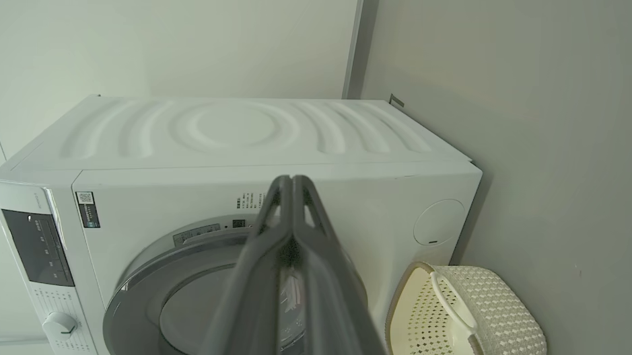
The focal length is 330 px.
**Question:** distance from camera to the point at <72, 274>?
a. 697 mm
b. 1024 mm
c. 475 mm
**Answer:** c

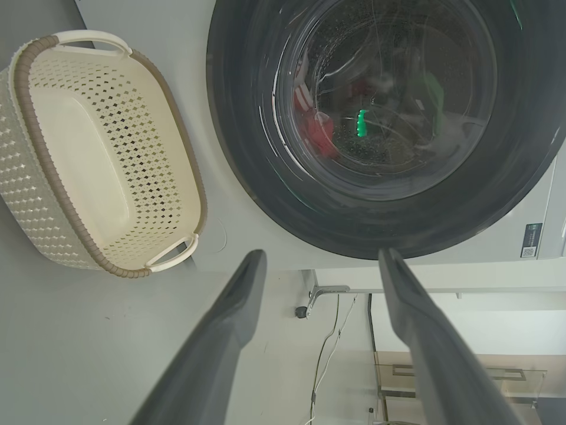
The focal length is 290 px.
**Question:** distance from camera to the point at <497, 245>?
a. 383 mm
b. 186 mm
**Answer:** a

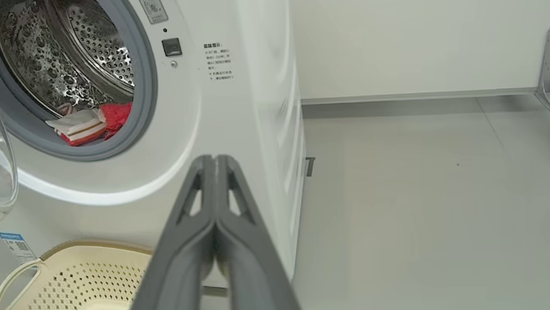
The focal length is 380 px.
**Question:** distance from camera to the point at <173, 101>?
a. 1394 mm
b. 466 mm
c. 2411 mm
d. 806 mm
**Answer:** b

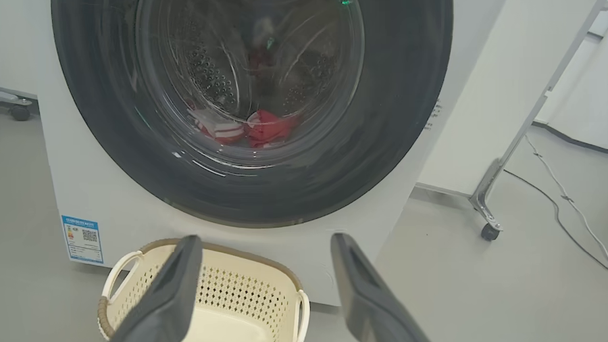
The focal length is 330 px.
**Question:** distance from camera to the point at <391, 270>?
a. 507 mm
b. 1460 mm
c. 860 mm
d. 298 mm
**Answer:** c

